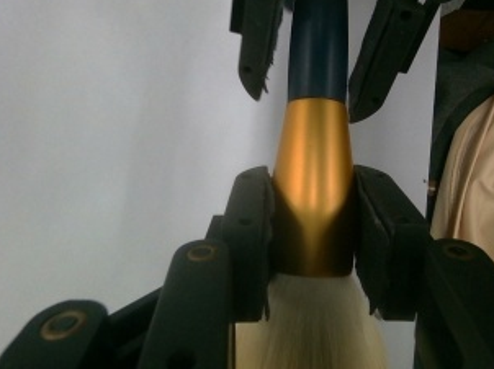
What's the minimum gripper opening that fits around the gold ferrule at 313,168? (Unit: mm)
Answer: 18 millimeters
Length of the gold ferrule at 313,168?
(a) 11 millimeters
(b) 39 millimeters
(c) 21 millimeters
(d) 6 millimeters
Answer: (b) 39 millimeters
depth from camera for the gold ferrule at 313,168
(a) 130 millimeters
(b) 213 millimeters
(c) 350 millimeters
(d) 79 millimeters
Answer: (d) 79 millimeters
